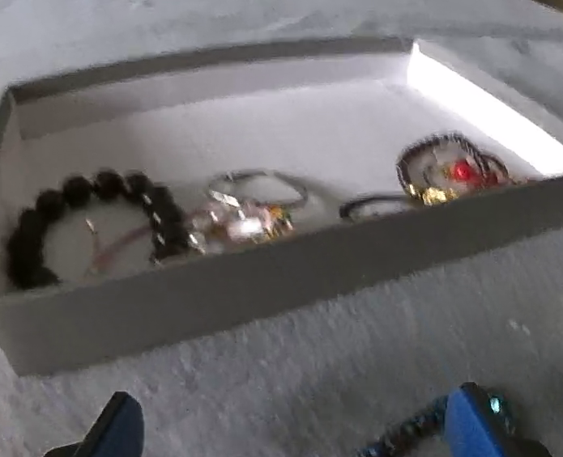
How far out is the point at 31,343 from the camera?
0.136 metres

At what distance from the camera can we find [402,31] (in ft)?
1.742

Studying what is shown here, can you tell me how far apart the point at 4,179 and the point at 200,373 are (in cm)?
13.5

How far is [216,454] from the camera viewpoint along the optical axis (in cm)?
13.1

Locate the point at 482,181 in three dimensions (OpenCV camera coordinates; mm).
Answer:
(103, -26, 243)

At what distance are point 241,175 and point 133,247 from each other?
71 millimetres

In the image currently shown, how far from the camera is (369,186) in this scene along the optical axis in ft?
0.806

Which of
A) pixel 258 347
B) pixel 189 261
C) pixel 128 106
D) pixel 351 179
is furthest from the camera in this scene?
pixel 128 106

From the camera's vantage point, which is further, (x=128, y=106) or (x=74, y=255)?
(x=128, y=106)

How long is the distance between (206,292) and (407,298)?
78 mm

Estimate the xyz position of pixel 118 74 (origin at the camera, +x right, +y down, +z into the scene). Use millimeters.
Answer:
(-99, -95, 283)

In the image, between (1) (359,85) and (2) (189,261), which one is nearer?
(2) (189,261)

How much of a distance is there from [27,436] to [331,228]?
117 millimetres

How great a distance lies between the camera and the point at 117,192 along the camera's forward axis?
8.72 inches

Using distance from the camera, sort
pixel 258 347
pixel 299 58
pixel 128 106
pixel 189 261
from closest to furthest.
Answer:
pixel 189 261
pixel 258 347
pixel 128 106
pixel 299 58

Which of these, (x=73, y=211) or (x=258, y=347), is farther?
(x=73, y=211)

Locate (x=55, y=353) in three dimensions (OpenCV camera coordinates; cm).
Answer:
(-7.2, 3.8, 14.3)

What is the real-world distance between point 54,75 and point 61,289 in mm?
189

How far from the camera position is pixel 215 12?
539 mm

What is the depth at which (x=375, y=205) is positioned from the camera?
233mm

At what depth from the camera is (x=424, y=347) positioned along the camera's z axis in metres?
0.166

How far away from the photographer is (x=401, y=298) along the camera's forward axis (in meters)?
0.184

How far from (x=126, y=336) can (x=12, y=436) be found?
0.050 meters
